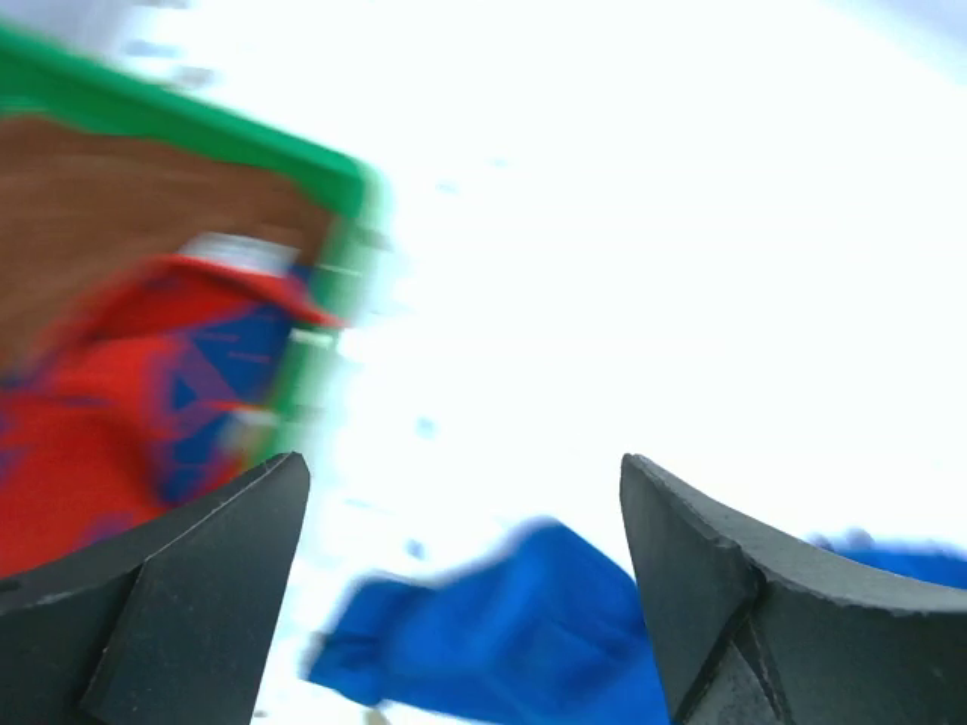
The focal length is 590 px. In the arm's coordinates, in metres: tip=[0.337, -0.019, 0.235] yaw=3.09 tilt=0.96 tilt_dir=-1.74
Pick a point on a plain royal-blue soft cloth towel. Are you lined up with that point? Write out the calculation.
Plain royal-blue soft cloth towel: pixel (535, 638)
Spot straight below the gripper: (417, 446)
Error right in the picture ≈ 0.072 m
Error up in the picture ≈ -0.115 m
Picture right, in the arm's axes = (cos(yaw), sin(yaw)) = (cos(3.09), sin(3.09)) = (-0.999, 0.052)
Picture up, in the arm's axes = (-sin(yaw), cos(yaw)) = (-0.052, -0.999)
Move = error right × picture right + error up × picture up = 0.072 × (-0.999, 0.052) + (-0.115) × (-0.052, -0.999) = (-0.066, 0.119) m
New position = tip + move = (0.337, -0.019) + (-0.066, 0.119) = (0.271, 0.100) m
Distance to move = √((-0.066)² + 0.119²) = 0.136 m
Lined up (within 0.02 m)? 0.136 ≥ 0.02, so no
